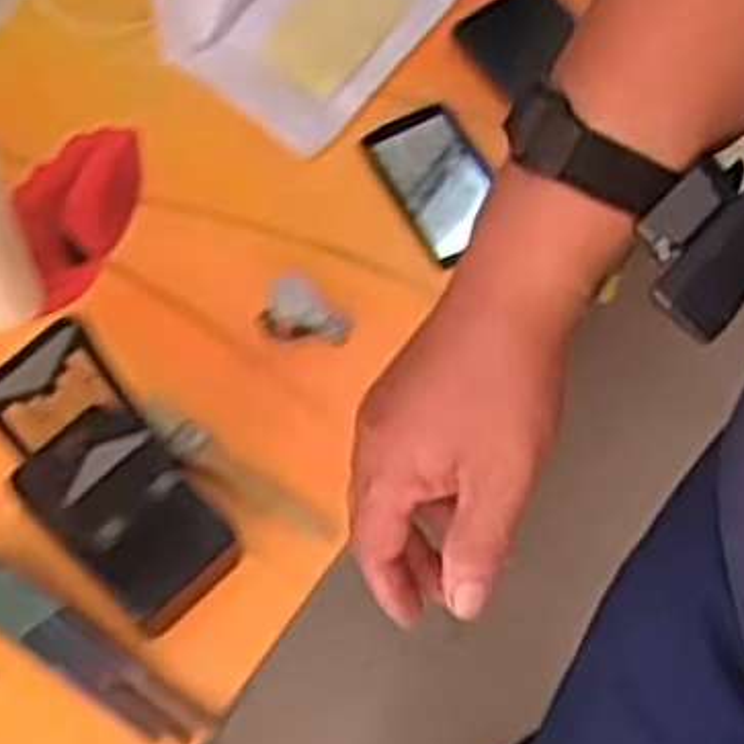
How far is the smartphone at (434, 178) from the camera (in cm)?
90.4
